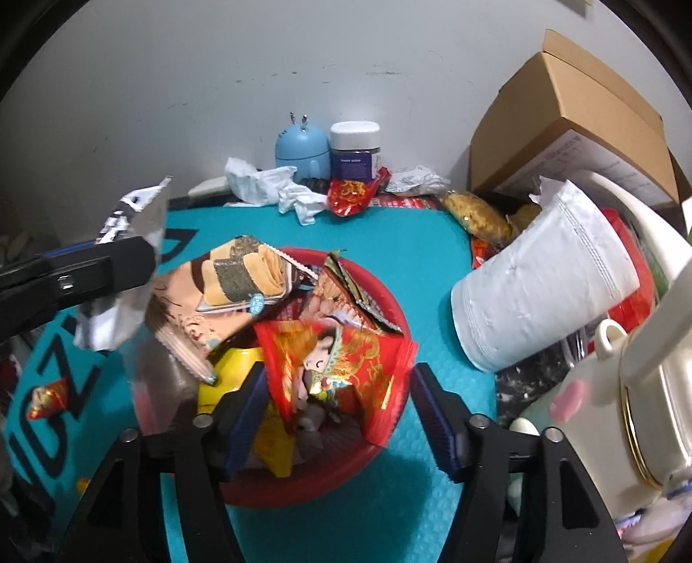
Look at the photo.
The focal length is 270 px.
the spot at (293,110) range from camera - 0.359 meters.
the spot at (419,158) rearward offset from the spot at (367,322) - 0.248 meters.
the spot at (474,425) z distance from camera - 0.068 meters.
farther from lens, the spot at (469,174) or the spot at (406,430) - The spot at (469,174).
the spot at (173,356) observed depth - 0.118 meters.
